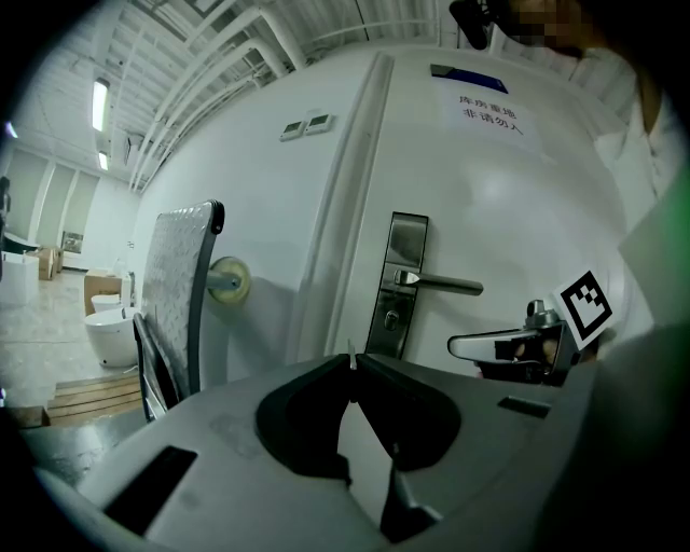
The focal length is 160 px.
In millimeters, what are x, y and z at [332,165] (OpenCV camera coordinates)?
(-38, -276, 361)

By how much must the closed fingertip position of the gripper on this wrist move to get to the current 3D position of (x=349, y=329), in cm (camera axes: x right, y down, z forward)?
(-0.4, 5.2, 19.7)

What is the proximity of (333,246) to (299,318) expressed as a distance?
17.9 cm

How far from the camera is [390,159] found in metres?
0.316

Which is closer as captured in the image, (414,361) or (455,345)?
(455,345)

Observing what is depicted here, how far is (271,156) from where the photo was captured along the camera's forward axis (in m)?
0.469

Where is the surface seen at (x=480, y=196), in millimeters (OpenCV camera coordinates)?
(268, -159, 256)

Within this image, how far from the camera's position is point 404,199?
0.300 metres

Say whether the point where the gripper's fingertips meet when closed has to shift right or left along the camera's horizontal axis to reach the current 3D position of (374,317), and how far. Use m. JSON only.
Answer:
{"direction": "right", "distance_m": 0.041}

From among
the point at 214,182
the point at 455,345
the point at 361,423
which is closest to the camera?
the point at 455,345

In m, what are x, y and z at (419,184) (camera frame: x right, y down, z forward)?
(0.148, -0.187, 0.294)

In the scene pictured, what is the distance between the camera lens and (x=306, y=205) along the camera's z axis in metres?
0.392

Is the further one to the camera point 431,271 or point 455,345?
point 431,271

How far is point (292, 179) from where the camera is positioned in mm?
422

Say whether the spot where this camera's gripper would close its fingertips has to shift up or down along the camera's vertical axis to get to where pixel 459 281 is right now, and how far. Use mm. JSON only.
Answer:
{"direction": "up", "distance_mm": 44}

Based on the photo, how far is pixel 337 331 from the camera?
1.042 ft

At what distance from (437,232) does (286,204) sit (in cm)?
38.4

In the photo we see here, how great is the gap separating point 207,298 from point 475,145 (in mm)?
951

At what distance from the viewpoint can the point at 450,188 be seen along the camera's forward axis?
0.275m

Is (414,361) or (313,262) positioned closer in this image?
(414,361)

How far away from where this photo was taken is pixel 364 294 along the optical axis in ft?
0.994

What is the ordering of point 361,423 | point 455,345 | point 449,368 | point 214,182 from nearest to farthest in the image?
point 455,345
point 449,368
point 361,423
point 214,182

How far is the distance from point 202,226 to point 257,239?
0.184m

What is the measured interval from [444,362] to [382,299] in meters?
0.170

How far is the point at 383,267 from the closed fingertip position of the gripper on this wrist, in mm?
204

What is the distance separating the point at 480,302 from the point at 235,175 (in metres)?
0.885

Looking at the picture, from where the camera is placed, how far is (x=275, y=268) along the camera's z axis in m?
0.405
